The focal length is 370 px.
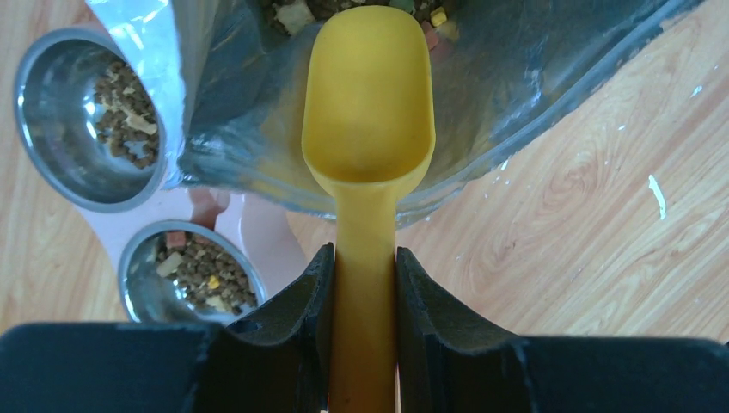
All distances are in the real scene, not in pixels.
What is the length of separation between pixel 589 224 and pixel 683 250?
6.7 cm

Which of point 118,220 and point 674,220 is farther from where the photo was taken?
point 118,220

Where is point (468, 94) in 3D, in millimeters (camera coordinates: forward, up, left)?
(174, 55, -46)

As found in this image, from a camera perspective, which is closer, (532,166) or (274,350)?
(274,350)

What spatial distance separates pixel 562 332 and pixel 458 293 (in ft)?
0.288

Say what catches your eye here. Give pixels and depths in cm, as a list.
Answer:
- pink double steel bowl (259, 233): 28.8 cm
- yellow scoop (368, 95): 14.2 cm

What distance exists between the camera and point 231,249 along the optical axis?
277 millimetres

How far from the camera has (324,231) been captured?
1.039 ft

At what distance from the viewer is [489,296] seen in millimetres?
302

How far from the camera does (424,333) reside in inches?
2.80

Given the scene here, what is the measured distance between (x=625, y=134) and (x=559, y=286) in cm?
12.1

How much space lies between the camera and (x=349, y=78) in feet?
0.472

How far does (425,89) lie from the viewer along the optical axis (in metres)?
0.144

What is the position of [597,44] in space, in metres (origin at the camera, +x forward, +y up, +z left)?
(0.118, 0.053, -0.072)

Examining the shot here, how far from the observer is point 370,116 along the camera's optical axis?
0.457 feet

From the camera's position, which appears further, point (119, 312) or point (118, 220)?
point (119, 312)

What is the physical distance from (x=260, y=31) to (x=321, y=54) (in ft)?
0.321

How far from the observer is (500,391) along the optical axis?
0.133ft
